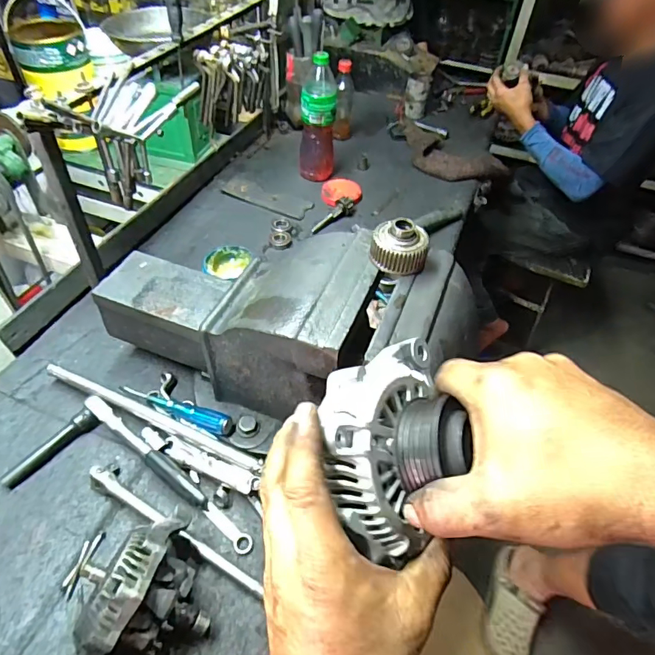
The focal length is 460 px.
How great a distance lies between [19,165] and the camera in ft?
2.875

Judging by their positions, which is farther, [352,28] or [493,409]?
[352,28]

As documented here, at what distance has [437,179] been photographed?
3.438ft

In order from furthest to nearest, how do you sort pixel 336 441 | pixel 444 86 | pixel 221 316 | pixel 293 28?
pixel 444 86
pixel 293 28
pixel 221 316
pixel 336 441

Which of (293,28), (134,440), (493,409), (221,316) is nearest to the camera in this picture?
(493,409)

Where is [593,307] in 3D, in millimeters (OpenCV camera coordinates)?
(1028, -79, 1793)

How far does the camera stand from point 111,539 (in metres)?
0.572

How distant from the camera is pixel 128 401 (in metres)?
0.670

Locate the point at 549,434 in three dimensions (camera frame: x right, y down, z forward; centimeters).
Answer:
(10.5, 5.1, 21.9)

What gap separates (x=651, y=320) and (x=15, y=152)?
195.4cm

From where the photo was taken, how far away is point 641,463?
206 millimetres

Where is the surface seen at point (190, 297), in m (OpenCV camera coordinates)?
(-0.185, -0.040, 0.630)

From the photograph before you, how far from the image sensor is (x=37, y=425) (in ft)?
2.160

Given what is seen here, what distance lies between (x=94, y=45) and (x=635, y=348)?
1.906m

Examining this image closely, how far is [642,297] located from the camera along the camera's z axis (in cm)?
170.2

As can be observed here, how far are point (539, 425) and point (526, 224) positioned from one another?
1166 millimetres

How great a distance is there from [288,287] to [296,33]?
2.572 feet

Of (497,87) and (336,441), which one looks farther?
(497,87)

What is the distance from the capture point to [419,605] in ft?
0.837

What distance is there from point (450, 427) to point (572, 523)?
0.075m

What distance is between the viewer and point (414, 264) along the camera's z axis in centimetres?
50.5

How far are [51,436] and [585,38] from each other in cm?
135.5

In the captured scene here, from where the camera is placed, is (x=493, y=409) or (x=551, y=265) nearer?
(x=493, y=409)
